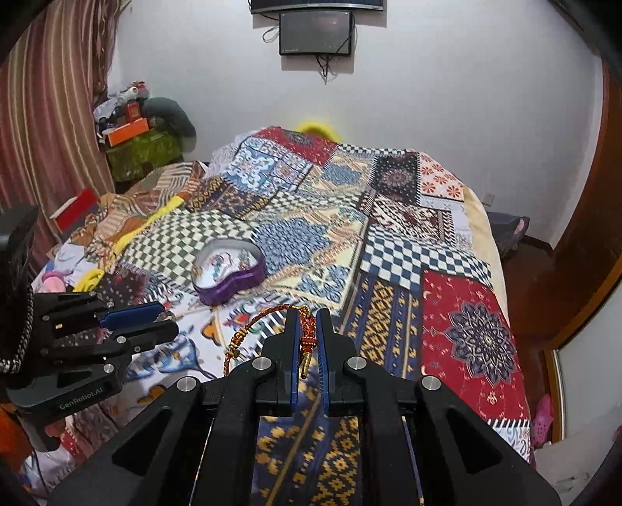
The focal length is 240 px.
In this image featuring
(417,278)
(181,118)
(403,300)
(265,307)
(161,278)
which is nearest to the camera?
(265,307)

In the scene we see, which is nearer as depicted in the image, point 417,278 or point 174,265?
point 417,278

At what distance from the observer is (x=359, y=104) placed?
1.15m

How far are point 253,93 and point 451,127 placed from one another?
3.989 ft

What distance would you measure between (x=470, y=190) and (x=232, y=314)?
2.245ft

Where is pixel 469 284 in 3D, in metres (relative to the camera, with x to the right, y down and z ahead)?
(0.236, 0.038, 0.281)

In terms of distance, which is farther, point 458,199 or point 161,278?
point 458,199

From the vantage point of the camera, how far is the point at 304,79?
1.11 m

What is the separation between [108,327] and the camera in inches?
5.35

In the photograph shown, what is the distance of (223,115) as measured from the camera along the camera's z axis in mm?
1360

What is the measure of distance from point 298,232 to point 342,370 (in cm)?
31.0

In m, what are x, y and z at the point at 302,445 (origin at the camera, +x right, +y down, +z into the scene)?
(-0.001, 0.129, 0.128)

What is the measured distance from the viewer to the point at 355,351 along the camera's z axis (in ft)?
0.29

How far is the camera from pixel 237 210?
1.598 ft

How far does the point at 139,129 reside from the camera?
1.09 m

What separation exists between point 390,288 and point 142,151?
5.413ft

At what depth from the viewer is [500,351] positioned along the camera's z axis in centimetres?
19.9
